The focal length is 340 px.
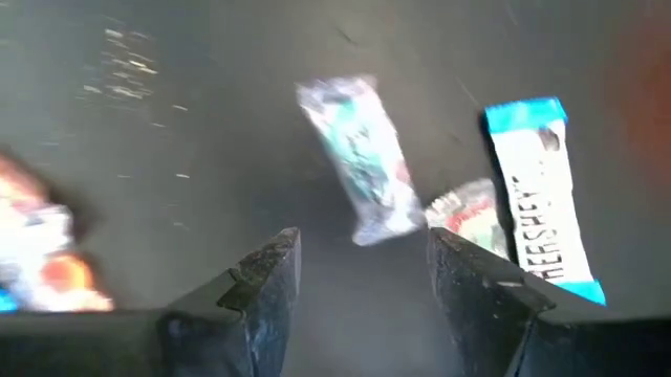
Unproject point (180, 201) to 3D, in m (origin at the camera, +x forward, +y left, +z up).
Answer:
(0.160, 0.072, -0.007)

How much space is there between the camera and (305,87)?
157 mm

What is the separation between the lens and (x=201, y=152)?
0.159 meters

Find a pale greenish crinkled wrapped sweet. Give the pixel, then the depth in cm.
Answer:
(360, 157), 15.5 cm

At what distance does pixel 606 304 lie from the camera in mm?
164

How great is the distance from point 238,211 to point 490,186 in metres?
0.118

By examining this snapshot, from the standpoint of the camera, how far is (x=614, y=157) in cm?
16.0

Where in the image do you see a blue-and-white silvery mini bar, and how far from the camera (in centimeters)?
[537, 194], 15.4 centimeters

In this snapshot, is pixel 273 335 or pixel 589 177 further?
pixel 589 177

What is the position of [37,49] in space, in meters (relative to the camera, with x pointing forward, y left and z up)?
(0.156, 0.137, 0.063)

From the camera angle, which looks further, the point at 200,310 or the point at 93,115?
the point at 93,115

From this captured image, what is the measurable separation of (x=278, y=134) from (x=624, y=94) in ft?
0.534

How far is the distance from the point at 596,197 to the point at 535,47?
77 millimetres

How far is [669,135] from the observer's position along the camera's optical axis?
159 millimetres

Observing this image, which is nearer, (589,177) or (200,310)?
(200,310)

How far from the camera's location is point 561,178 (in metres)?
0.152

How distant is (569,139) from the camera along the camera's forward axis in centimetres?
15.9

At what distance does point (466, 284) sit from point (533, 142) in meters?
0.099

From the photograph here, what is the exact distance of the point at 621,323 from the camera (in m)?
0.045
